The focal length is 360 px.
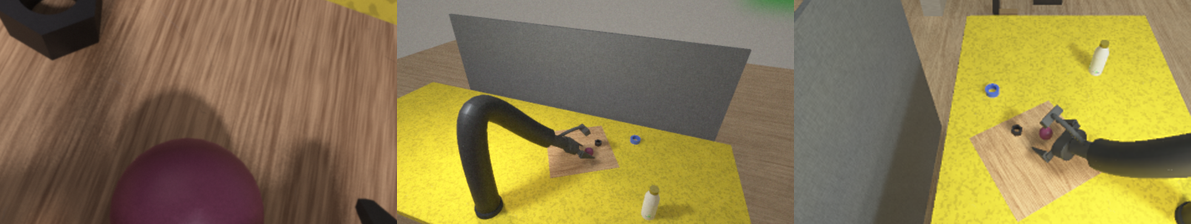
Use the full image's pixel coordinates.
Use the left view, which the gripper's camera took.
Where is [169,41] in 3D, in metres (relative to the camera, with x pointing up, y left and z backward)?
(0.029, 0.012, -0.146)

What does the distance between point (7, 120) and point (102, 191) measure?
4.1 cm

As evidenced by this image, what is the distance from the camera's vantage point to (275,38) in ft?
0.51

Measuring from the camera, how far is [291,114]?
14.3 centimetres

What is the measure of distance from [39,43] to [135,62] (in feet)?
0.11

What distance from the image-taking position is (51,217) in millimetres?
115

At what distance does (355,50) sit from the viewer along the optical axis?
0.525ft

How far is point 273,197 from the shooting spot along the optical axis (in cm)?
12.9

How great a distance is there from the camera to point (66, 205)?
11.7 centimetres

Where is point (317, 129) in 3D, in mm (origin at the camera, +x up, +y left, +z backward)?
(-7, -48, -142)

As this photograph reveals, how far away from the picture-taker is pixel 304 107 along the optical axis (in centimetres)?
14.5

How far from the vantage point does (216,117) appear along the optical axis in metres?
0.14

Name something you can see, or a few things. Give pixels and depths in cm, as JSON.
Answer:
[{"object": "ball", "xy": [187, 217], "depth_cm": 8.0}]
